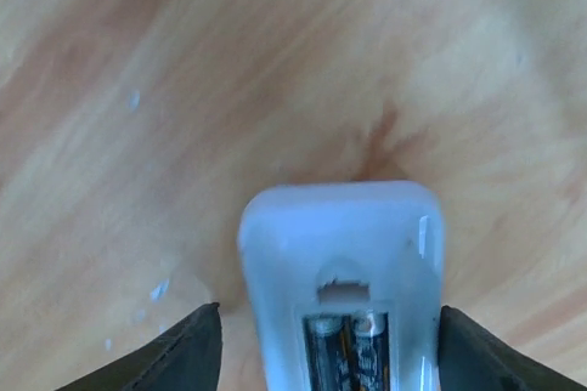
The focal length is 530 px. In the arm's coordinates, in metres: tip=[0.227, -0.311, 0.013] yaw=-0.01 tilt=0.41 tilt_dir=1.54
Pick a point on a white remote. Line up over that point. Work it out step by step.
White remote: pixel (340, 358)
Going straight down, the gripper lands at: (329, 315)
Offset right in the image ≈ 0.003 m
Offset up in the image ≈ -0.003 m
Image right, in the arm's axes = (cos(yaw), sin(yaw)) = (cos(-0.01), sin(-0.01)) = (1.000, -0.010)
Image up, in the arm's axes = (-sin(yaw), cos(yaw)) = (0.010, 1.000)
Move = offset right × image right + offset up × image up = 0.003 × (1.000, -0.010) + (-0.003) × (0.010, 1.000) = (0.003, -0.003) m
New position = tip + move = (0.227, -0.311) + (0.003, -0.003) = (0.230, -0.314) m
Distance to move = √(0.003² + (-0.003)²) = 0.004 m
Lined up before the move (within 0.02 m)? 0.004 < 0.02, so yes
